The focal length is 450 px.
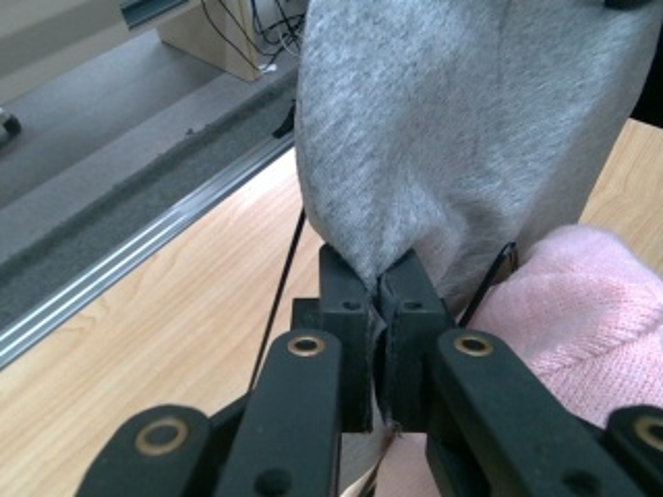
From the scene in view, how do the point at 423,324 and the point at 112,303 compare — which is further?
the point at 112,303

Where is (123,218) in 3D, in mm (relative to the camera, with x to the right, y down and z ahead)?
(-583, -84, 1236)

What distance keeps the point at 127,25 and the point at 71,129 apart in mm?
489

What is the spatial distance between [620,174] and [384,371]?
1.432 feet

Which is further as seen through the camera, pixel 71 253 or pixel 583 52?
pixel 71 253

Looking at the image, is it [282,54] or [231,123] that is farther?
[282,54]

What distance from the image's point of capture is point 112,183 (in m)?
1.323

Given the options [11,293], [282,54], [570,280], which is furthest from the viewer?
[282,54]

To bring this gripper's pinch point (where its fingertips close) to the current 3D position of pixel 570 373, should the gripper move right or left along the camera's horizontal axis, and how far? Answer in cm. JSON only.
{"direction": "right", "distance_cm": 6.2}

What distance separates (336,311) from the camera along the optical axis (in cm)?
8.1

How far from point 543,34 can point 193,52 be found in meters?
1.876

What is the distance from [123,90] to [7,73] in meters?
0.618

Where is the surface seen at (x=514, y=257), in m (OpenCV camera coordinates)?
(0.066, 0.003, 0.163)

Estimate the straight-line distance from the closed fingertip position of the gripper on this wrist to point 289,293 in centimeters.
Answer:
25.7

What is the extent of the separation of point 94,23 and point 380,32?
1.330 m

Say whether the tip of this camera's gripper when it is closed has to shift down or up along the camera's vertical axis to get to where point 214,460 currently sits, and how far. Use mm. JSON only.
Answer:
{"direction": "down", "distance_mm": 21}

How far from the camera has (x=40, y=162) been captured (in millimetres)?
1403

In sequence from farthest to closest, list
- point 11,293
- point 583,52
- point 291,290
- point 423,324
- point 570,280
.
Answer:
point 11,293
point 291,290
point 570,280
point 583,52
point 423,324

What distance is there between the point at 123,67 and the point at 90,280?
40.30 inches

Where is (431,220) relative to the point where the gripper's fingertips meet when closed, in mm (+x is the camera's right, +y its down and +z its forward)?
(19, -14, -2)

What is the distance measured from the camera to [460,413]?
0.204 feet

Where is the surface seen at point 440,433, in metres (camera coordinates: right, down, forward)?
(0.018, 0.030, 0.074)

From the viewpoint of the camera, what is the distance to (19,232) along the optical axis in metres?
1.224

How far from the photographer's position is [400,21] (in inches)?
3.39

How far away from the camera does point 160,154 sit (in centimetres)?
139.6

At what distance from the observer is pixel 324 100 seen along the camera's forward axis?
0.282ft

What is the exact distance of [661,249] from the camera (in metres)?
0.371
